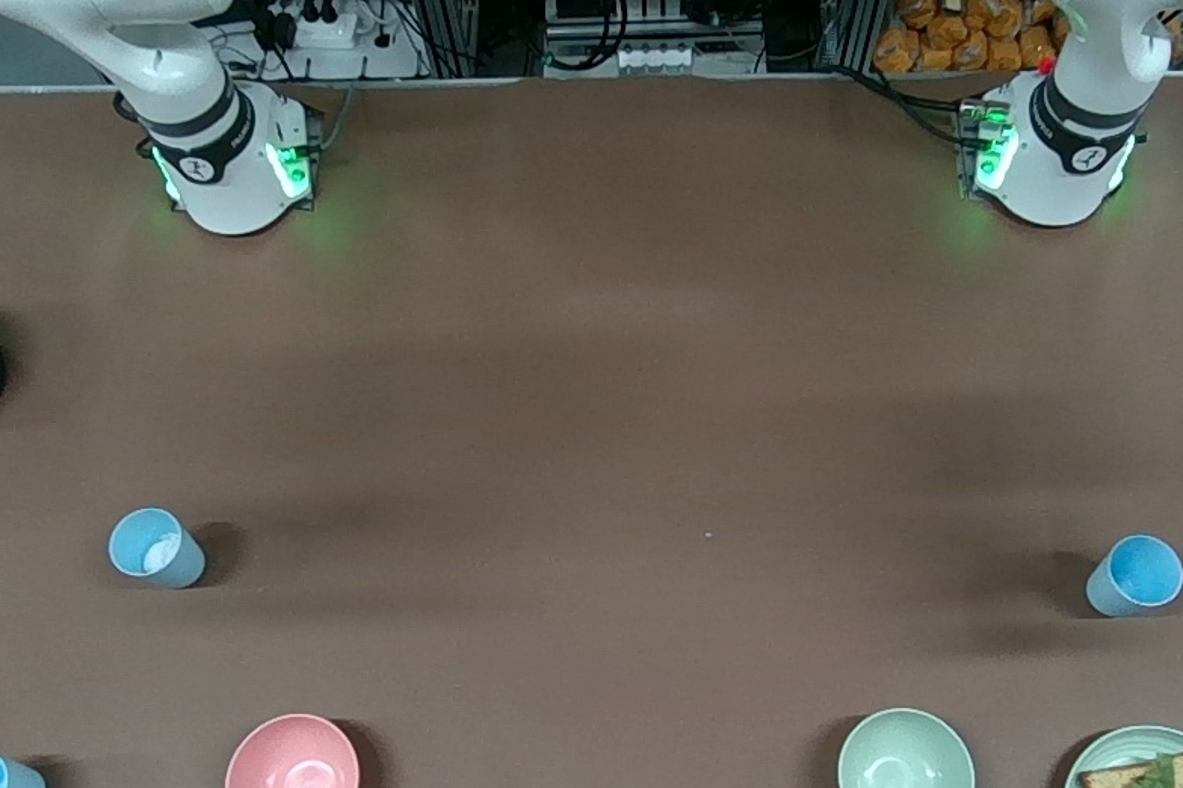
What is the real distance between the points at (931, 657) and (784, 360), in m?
0.394
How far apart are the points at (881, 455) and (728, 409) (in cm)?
18.5
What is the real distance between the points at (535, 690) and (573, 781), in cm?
10.4
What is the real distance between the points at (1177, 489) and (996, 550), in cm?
22.8
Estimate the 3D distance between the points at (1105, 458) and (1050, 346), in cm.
15.3
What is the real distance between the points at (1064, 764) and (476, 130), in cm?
105.9
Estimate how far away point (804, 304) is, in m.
1.229
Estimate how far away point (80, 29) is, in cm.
99.1
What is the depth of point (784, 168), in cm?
128.9
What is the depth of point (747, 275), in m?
1.239
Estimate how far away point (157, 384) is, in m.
1.209
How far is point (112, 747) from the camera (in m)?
1.059
